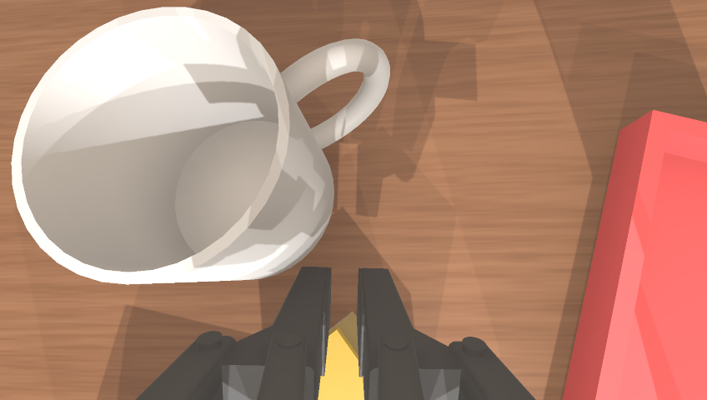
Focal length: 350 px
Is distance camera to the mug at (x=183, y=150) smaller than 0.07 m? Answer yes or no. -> no
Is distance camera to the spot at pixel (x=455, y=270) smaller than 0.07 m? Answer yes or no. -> no
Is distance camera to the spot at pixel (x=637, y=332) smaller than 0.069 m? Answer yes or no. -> no
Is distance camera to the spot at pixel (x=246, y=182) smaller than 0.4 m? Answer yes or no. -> yes
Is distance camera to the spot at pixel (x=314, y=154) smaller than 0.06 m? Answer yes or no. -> no
